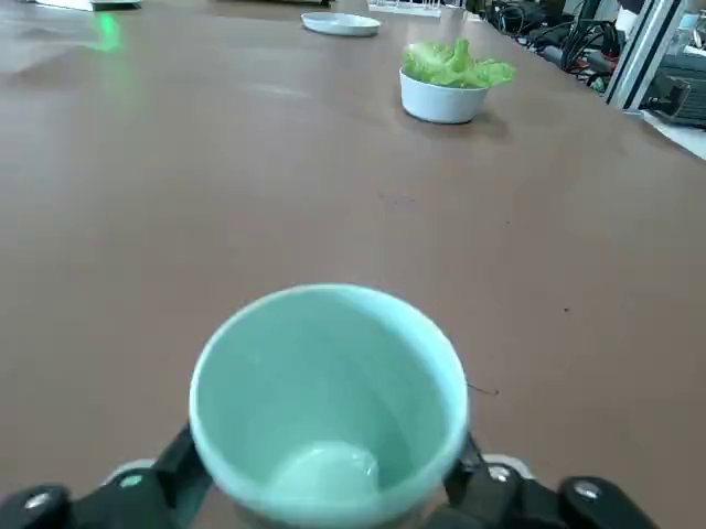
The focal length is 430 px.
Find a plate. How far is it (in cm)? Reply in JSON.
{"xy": [322, 22], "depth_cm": 92.0}
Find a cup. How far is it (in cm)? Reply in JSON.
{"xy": [329, 396], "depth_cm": 16.8}
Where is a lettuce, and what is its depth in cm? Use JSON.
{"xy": [435, 63], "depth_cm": 57.3}
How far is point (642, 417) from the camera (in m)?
0.22
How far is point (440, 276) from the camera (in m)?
0.29
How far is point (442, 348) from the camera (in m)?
0.13
